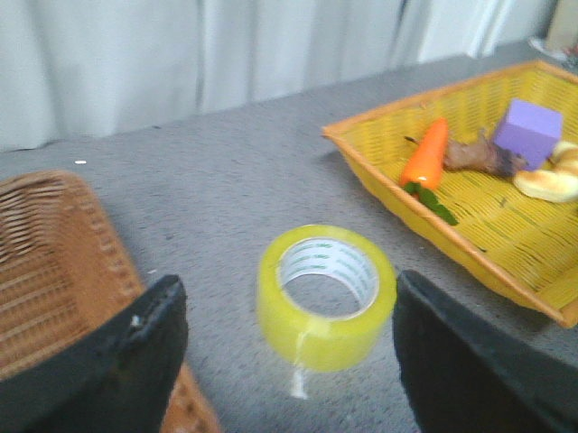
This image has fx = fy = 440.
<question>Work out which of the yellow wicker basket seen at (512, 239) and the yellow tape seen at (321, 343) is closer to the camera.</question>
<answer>The yellow tape is the nearer one.</answer>
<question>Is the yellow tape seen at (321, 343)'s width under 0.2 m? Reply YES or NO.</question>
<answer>YES</answer>
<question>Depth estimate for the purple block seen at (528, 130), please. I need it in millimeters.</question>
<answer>Roughly 518 mm from the viewpoint.</answer>
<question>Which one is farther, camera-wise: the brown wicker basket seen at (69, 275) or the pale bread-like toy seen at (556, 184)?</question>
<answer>The pale bread-like toy.</answer>
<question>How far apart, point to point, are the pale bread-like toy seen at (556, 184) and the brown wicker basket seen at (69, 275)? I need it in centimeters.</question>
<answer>Roughly 49.9 cm.</answer>
